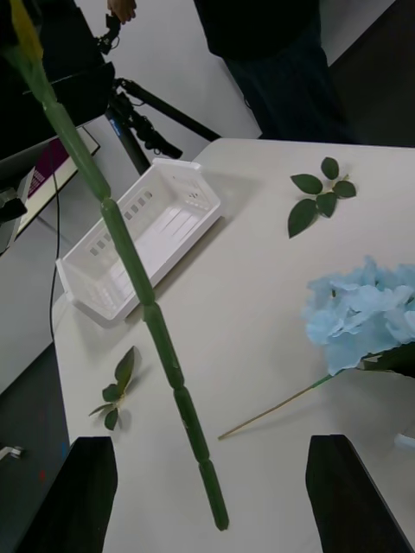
Q: closest to cam between point (x=399, y=65) and point (x=322, y=85)?
A: point (x=322, y=85)
Q: closer one? point (x=44, y=397) / point (x=243, y=435)
A: point (x=243, y=435)
Q: Guess how far point (x=130, y=35) is from the lens.
A: approx. 195 centimeters
Q: At what distance from the camera does point (x=231, y=444) appear?
A: approx. 40 centimeters
Q: How far away from the viewer does point (x=118, y=62) sit?
A: approx. 198 centimeters
